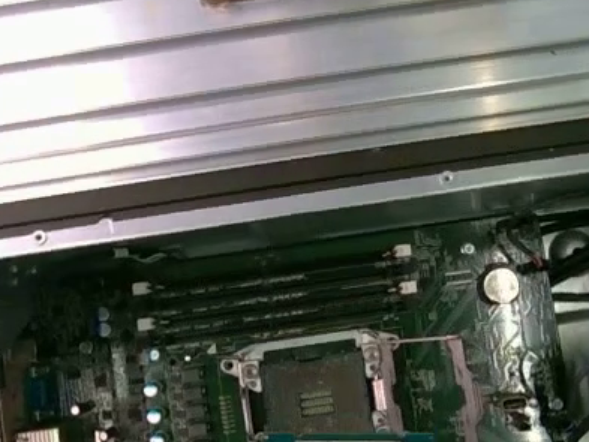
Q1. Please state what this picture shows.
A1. The picture shows a green computer motherboard inside a metal chassis, beside a ridged, silver-coloured metal surface.

Q2. How far does the camera sit from the surface at <417, 191>? A rough figure will do.
A2. I'd estimate 20 cm.

Q3. Depth of the point seen at <435, 393> from the viewer? A rough figure will do.
A3. Around 33 cm.

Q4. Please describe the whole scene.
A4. A green circuit board with a processor socket, several long memory slots and a round, silver coin-cell battery lies in the lower part of the view. A metal chassis edge runs across the middle, and a shiny, ridged metal surface fills the upper part. Dark cables are visible at the right side.

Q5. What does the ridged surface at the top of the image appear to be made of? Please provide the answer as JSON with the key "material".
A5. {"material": "metal"}

Q6. Identify the one closer to the camera: the surface at <394, 149> or the surface at <471, 90>.
A6. I'd say the surface at <394, 149>.

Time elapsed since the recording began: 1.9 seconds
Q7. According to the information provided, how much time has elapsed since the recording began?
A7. 1.9 seconds

Q8. Let me check the distance from the surface at <0, 337> to the point seen at <435, 393>. A rough figure will do.
A8. Roughly 23 cm in a straight line.

